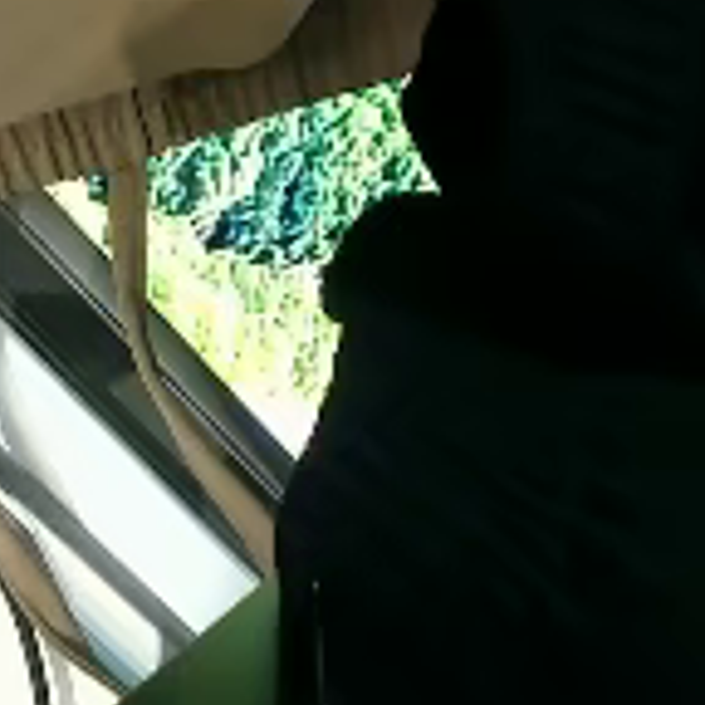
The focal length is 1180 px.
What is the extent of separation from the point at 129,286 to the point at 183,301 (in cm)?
1.8

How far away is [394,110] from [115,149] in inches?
3.08

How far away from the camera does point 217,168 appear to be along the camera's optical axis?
32.4 centimetres

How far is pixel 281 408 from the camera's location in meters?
0.336

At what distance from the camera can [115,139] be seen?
0.986 feet

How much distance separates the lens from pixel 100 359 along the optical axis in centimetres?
32.7

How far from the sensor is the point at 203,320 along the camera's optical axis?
12.96 inches

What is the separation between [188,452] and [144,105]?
97mm

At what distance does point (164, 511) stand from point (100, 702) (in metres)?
0.061

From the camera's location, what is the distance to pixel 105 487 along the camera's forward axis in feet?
1.092

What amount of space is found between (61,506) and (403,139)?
14.2 cm

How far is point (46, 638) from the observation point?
0.326 metres

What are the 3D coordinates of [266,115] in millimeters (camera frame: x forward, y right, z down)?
(308, -22, -62)

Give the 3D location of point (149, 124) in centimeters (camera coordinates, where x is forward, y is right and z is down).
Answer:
(30.1, -5.2, -5.8)

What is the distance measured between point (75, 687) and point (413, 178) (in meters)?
0.177

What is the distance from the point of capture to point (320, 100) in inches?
12.12

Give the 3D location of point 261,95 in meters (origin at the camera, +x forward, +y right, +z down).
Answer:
(0.305, -0.023, -0.066)

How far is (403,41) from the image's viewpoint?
0.304 metres
